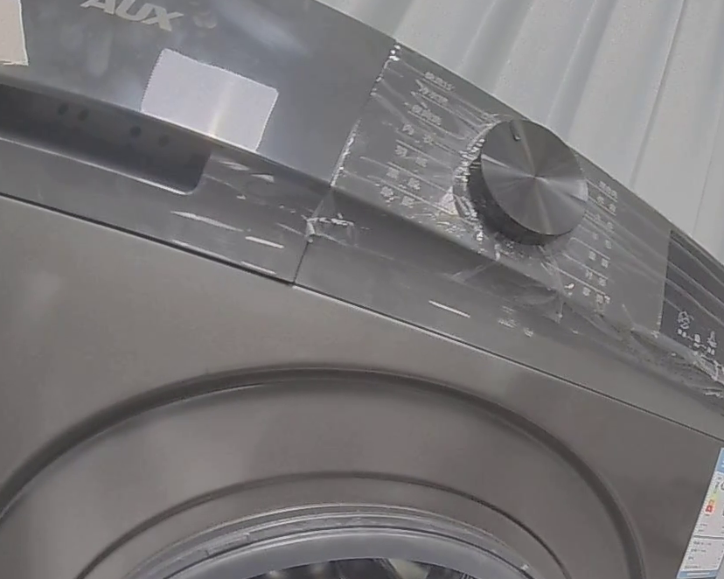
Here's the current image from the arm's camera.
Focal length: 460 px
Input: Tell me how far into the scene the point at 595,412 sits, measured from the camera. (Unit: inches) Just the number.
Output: 8.5
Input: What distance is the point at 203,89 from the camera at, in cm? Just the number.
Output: 18.0
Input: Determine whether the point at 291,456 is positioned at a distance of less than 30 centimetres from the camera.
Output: Yes
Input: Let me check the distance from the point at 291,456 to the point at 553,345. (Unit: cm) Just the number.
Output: 13.5
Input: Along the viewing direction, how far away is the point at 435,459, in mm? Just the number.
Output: 210
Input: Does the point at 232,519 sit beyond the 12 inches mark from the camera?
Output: No
